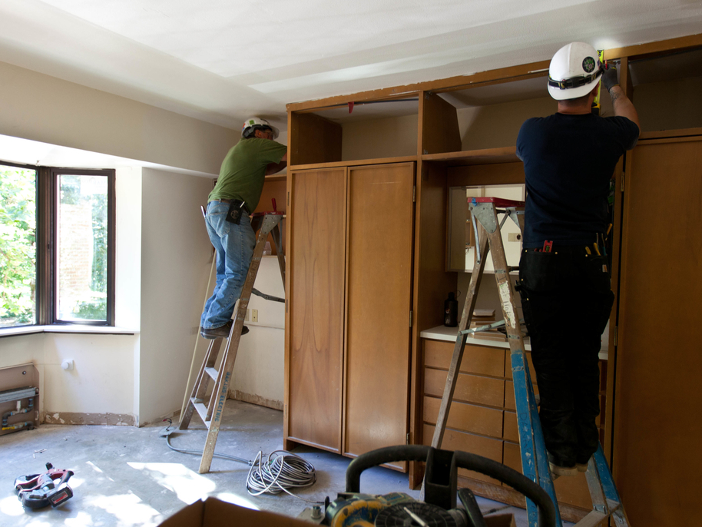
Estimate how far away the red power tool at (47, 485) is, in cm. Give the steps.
Opposite edges: (14, 488), (71, 488)
Actual span across the view ≈ 31.5 cm
Span in the image = 71 - 14 = 57 px
Focal length ≈ 490 px
Distance = focal length · actual span / span in the image = 490 · 31.5 / 57 = 270.8 cm
